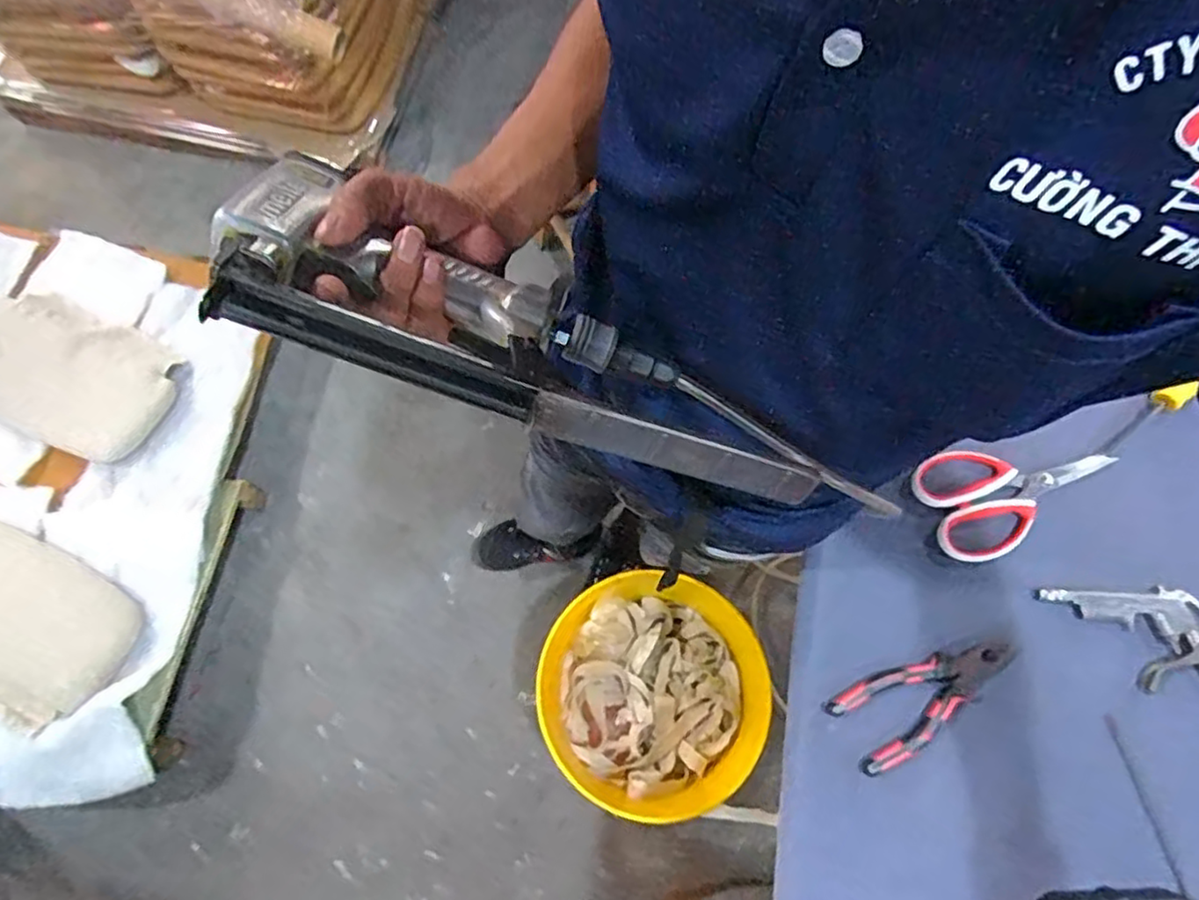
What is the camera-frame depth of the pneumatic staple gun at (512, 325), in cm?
35.9
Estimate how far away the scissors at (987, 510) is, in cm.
60.4
